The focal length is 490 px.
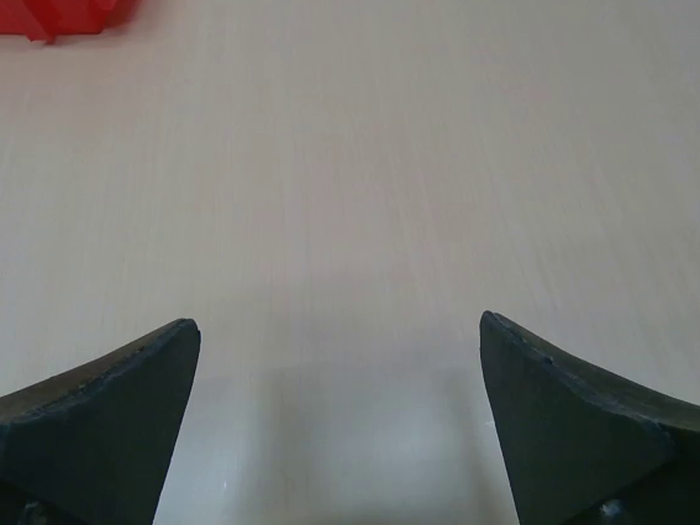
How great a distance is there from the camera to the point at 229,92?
265 mm

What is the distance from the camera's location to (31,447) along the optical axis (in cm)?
7.3

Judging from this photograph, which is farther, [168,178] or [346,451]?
[168,178]

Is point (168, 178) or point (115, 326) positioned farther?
point (168, 178)

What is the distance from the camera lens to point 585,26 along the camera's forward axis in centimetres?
26.6

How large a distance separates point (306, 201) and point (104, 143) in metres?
0.117

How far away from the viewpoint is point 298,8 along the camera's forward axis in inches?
11.57

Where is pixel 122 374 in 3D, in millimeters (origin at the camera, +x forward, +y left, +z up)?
(101, 47, -23)

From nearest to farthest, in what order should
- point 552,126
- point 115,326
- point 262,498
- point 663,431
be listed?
1. point 663,431
2. point 262,498
3. point 115,326
4. point 552,126

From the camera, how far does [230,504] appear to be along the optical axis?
16.9cm

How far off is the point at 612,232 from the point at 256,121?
178mm

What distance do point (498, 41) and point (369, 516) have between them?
9.58 inches

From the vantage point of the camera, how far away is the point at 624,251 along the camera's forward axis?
0.660 feet

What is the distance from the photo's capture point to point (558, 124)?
23.6 cm

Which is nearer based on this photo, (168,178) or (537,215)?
(537,215)

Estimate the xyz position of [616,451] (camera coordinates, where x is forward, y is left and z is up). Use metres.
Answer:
(0.072, -0.040, -0.028)

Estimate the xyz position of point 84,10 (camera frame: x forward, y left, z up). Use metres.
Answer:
(0.281, 0.154, 0.146)

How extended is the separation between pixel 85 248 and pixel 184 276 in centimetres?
5.2

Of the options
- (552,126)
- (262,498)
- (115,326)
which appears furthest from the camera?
(552,126)

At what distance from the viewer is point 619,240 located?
204mm

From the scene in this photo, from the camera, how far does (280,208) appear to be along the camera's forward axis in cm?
22.6

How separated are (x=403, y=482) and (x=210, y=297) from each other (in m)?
0.107

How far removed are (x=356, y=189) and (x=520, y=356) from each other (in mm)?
132
